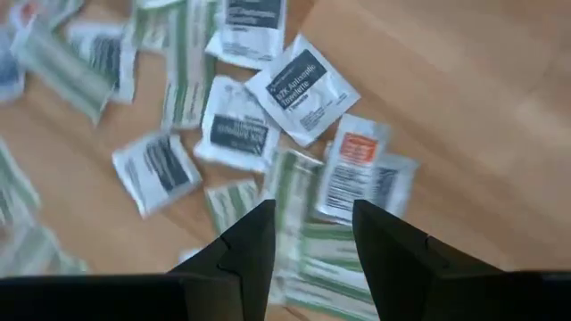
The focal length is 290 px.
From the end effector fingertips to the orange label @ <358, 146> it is 8.0 centimetres.
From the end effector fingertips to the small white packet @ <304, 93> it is 9.6 centimetres.
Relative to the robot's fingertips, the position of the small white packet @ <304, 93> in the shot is higher.
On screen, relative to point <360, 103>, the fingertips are lower.
